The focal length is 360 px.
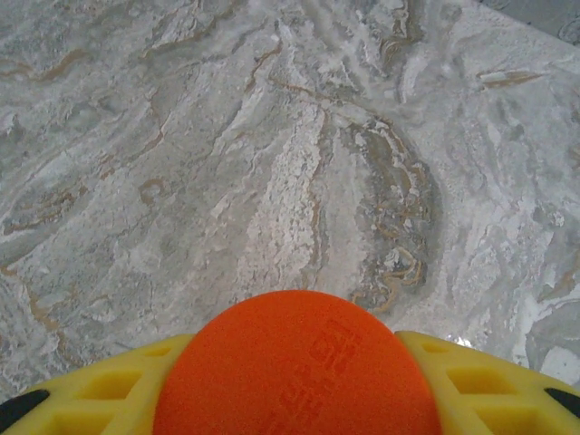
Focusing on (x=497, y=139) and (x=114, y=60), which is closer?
(x=114, y=60)

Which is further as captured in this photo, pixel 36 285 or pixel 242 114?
pixel 242 114

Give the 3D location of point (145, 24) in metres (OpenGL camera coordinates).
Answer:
(-0.089, 0.117, -0.213)

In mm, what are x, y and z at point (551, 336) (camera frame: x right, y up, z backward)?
(142, -65, -191)

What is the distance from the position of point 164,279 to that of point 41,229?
65mm

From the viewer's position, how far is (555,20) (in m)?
0.263

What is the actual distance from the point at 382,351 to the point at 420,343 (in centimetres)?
1.8

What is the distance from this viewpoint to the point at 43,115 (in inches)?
7.38

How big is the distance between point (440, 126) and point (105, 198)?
199 mm

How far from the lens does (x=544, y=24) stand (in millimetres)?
261

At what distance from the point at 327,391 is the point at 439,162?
18.1cm

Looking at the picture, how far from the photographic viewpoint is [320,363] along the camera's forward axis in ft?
0.224

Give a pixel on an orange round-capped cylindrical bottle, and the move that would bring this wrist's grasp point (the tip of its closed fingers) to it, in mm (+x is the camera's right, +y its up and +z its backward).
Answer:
[299, 353], offset (1, 9, 24)

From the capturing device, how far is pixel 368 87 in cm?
22.2

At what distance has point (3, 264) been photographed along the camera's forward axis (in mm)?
164

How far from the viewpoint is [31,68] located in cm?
19.4

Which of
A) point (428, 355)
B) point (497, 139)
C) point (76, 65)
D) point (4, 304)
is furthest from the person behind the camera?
point (497, 139)

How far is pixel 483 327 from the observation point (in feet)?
0.613
